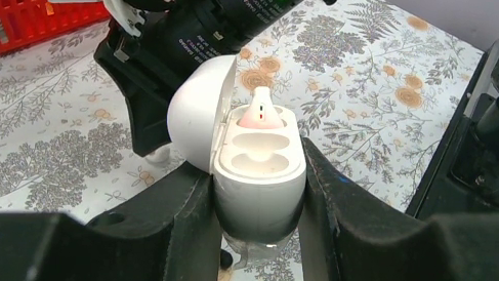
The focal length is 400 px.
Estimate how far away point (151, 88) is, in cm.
29.8
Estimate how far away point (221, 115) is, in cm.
11.2
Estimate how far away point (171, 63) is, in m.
0.29
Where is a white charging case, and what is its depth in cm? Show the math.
Position in the image: (257, 166)
Opposite edges: (198, 66), (291, 232)
Size in pixels = √((291 − 198)² + (232 − 66)²) = 190 px
True size ≈ 5.2 cm
Depth = focal length × true size ÷ size in pixels = 400 × 5.2 ÷ 190 = 10.9 cm
